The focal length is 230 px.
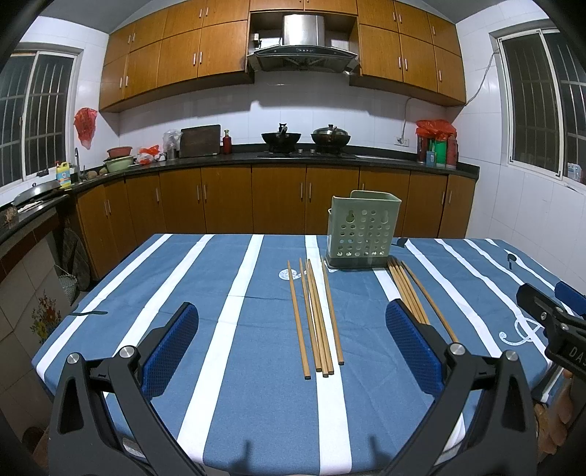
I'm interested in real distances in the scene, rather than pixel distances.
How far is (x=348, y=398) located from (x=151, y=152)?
2.506 metres

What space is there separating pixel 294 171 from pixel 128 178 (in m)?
1.425

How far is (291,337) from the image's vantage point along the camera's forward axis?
280 millimetres

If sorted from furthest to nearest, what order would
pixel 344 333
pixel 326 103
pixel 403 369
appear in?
pixel 326 103
pixel 344 333
pixel 403 369

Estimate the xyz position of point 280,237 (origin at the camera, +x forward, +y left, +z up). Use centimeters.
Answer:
(58.0, 2.9, 0.2)

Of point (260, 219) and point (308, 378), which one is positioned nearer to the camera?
point (308, 378)

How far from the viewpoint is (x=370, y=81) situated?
5.126 feet

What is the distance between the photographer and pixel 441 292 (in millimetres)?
356

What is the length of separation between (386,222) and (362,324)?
206 mm

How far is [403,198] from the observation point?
160.4cm

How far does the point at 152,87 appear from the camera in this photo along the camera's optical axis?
1.400 metres

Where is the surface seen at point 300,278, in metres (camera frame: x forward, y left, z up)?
(0.412, -0.015, -0.076)

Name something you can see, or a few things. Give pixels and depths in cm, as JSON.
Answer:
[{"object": "kitchen desk", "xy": [234, 329], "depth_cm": 28.9}, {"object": "green utensil holder", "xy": [361, 230], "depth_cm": 41.6}]

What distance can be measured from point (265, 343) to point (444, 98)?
2.442 meters

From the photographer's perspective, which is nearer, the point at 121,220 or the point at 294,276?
the point at 294,276

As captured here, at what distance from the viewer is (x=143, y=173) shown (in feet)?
4.963

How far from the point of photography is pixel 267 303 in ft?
1.134

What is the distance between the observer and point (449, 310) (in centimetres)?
30.7
